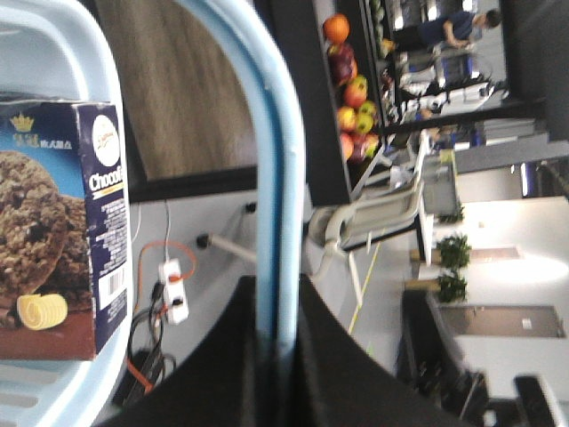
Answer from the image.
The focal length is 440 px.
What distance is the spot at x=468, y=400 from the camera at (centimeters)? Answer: Roughly 35.9 centimeters.
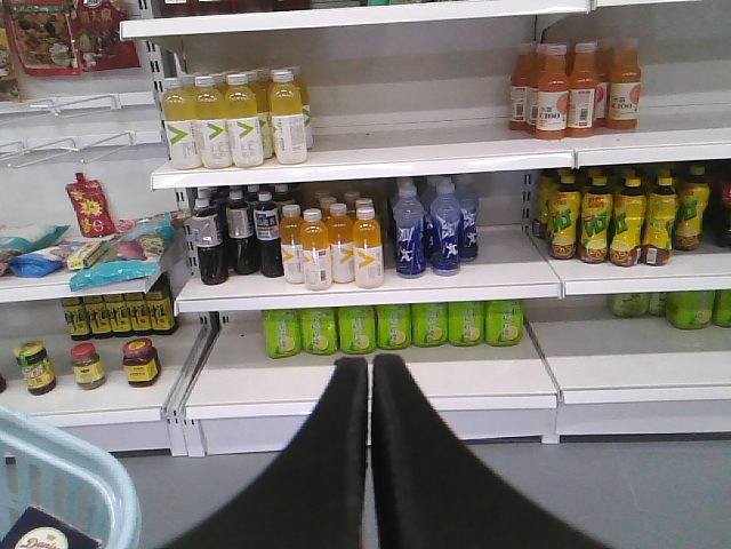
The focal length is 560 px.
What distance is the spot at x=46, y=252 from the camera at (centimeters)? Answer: Roughly 140.9 centimeters.
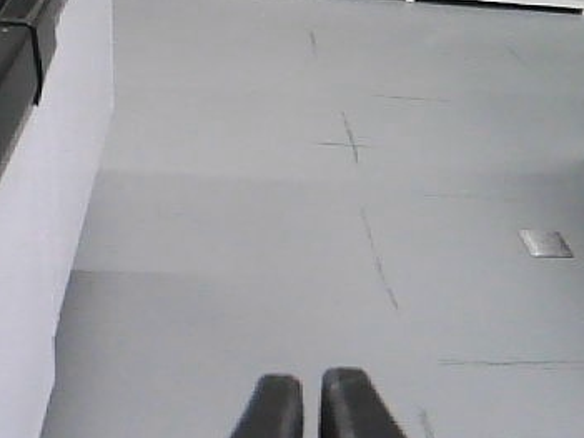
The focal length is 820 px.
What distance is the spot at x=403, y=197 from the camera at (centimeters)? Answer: Roughly 227.1 centimeters.
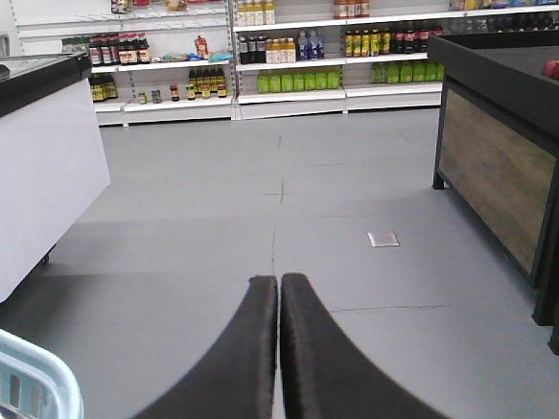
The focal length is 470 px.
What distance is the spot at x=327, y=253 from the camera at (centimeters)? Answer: Roughly 196.5 centimeters.
